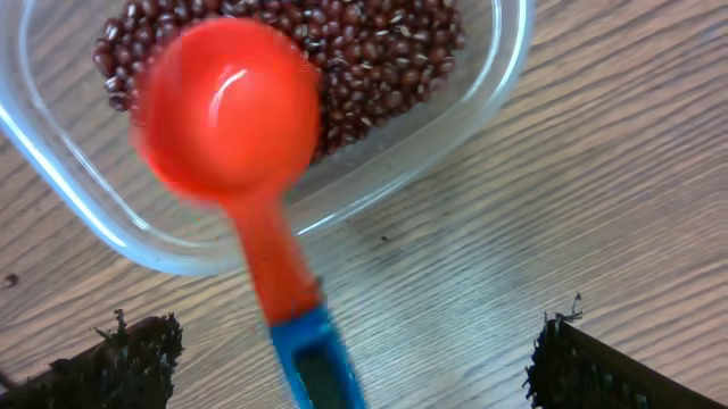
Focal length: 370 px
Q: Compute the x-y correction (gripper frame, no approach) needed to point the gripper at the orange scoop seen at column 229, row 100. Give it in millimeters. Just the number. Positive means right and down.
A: (-45, -51)
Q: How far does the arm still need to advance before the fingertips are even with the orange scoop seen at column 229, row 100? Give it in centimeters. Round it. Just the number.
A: 6
